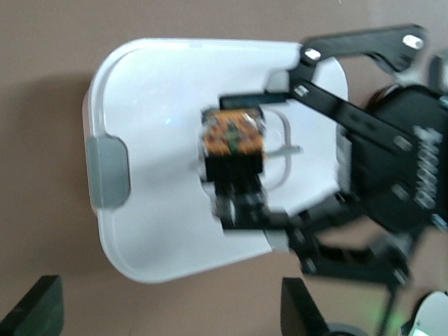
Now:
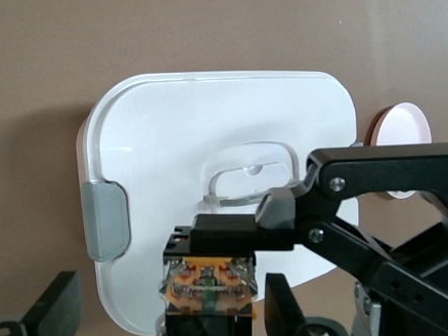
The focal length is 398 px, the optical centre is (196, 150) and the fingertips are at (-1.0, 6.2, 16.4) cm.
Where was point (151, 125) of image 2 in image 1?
[153, 85]
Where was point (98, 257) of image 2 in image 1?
[100, 205]
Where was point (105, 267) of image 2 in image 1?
[107, 216]
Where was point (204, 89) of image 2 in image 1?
[203, 55]
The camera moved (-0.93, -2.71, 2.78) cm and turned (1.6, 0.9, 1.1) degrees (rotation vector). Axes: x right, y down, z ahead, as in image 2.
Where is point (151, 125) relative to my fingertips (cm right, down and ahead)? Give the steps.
In image 1: (153, 85)
Lens distortion: small
With the camera's turn undone = (153, 85) rotated by (-1.6, -0.9, -1.1) degrees = (146, 97)
Disparity in y = 97 − 125 = -28 px
Pixels from centre = 97 − 150 = -53 px
Depth = (focal length × move down − pixels from centre × move ahead) ÷ disparity = (398 × (-2.71) − (-53) × 2.78) ÷ (-28) = (-1078.58 − (-147.34)) ÷ (-28) = -931.24 ÷ (-28) = 33.3 cm
Right of the camera = (x − centre x) × depth ÷ focal length = (151 − 196) × 33.3 ÷ 398 = -3.8 cm
Down from the camera = (y − centre y) × depth ÷ focal length = (125 − 150) × 33.3 ÷ 398 = -2.1 cm
From the fingertips = (right, down, depth) − fingertips = (-3.8, -2.1, 33.3) − (-1.0, 6.2, 16.4) = (-2.8, -8.3, 16.9) cm
Between the fingers? no
